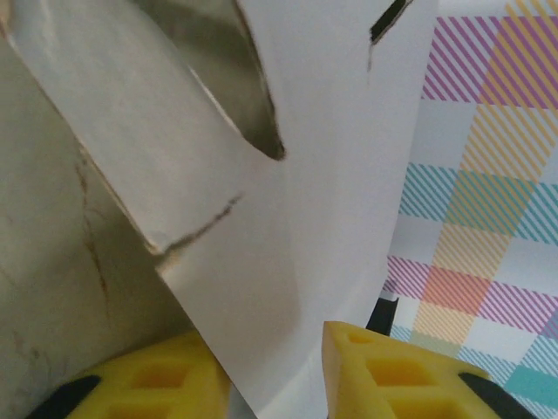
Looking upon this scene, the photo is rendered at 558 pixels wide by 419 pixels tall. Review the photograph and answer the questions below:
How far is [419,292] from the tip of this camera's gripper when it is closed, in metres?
0.563

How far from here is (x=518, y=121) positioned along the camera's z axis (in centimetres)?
38.1

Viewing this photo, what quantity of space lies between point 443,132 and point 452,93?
0.156 ft

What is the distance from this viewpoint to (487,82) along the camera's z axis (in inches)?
14.66

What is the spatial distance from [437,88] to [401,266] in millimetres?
294

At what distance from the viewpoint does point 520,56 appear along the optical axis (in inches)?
13.69

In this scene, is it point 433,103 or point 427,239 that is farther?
point 427,239

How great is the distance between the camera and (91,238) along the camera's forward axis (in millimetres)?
63

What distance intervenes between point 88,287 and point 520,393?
2.632 feet

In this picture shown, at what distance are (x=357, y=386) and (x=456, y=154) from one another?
44.0cm

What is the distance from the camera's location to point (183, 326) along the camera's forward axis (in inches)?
3.63

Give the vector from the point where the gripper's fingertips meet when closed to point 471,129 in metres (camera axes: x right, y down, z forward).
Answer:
(0.235, -0.132, 0.314)

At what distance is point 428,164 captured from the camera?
453 mm

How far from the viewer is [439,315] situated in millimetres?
597

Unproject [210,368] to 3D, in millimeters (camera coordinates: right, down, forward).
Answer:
(-13, 32, 68)

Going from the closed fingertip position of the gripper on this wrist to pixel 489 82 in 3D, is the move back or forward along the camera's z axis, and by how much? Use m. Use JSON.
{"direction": "forward", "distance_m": 0.279}

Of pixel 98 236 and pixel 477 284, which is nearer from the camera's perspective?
pixel 98 236

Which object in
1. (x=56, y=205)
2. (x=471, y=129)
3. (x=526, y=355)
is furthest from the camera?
(x=526, y=355)

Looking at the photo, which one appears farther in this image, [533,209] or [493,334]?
[493,334]

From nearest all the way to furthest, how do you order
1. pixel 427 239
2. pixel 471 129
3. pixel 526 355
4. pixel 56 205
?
pixel 56 205 < pixel 471 129 < pixel 427 239 < pixel 526 355

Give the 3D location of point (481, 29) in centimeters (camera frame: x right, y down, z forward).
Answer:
(21.4, -18.7, 34.9)

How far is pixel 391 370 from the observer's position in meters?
0.072

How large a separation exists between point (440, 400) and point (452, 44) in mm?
409

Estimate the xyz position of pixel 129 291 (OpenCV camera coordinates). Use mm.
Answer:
(-31, 18, 74)

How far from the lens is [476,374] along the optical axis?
6.3cm

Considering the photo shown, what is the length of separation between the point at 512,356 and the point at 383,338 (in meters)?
0.665

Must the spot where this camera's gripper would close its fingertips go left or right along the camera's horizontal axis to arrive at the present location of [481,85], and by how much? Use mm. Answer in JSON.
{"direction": "right", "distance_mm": 230}
